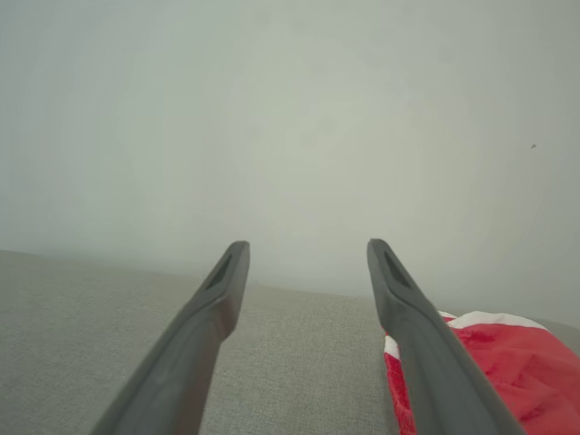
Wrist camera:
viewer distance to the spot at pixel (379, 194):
479 millimetres
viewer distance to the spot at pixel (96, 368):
275 millimetres
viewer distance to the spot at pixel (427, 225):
473 millimetres
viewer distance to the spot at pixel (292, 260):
556 millimetres
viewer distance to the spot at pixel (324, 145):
477 millimetres
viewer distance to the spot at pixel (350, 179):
484 millimetres
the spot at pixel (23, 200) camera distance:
654 millimetres
